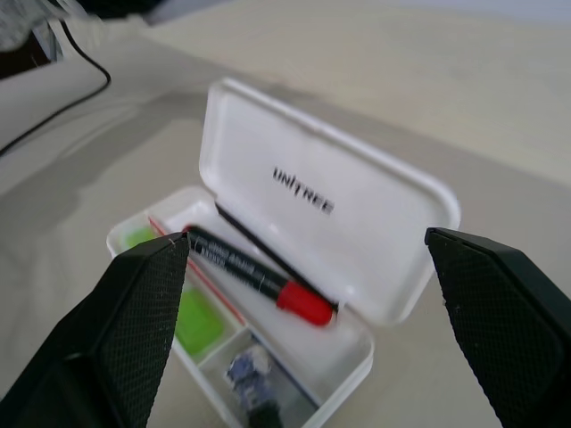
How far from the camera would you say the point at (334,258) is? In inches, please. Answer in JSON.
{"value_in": 8.7}

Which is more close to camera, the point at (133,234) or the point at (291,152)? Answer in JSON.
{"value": "point at (291,152)"}

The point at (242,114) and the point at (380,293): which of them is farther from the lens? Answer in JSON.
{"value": "point at (242,114)"}

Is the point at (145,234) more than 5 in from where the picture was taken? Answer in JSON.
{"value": true}

